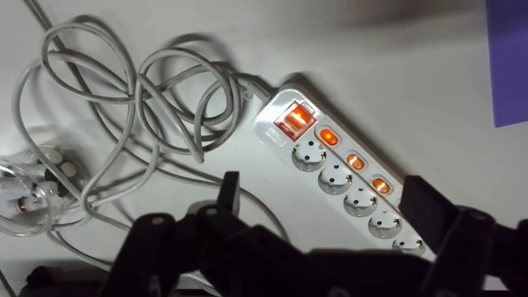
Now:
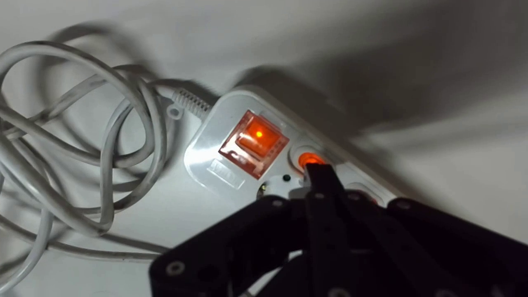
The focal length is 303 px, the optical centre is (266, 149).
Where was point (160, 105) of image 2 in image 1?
[238, 90]
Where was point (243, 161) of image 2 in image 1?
[287, 130]
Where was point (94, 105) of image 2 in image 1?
[193, 84]
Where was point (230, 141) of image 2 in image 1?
[281, 117]
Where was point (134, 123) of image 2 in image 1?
[216, 99]
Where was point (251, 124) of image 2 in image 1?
[295, 108]
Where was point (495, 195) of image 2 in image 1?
[440, 166]
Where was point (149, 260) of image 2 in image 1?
[214, 186]
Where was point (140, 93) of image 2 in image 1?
[228, 82]
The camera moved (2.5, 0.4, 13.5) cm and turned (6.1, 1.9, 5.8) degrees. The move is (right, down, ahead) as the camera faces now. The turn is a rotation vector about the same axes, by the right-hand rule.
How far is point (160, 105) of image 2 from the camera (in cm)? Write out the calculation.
In image 1: (238, 90)
Lens distortion: small
Corrected for the turn = (238, 90) rotated by (-6.1, -1.9, -5.8) degrees = (224, 126)
Parallax in x = 224 - 160 = 64 px
Pixels from centre = 224 - 266 = -42 px
Depth = (focal length * move right - pixels from centre * move ahead) / parallax = (303 * 2.5 - (-42) * 13.5) / 64 = (757.5 - (-567)) / 64 = 1324.5 / 64 = 20.7 cm
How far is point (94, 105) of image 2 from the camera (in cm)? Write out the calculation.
In image 1: (193, 84)
Lens distortion: small
Corrected for the turn = (193, 84) rotated by (-6.1, -1.9, -5.8) degrees = (179, 125)
Parallax in x = 179 - 94 = 85 px
Pixels from centre = 179 - 266 = -87 px
Depth = (focal length * move right - pixels from centre * move ahead) / parallax = (303 * 2.5 - (-87) * 13.5) / 85 = (757.5 - (-1174.5)) / 85 = 1932 / 85 = 22.7 cm
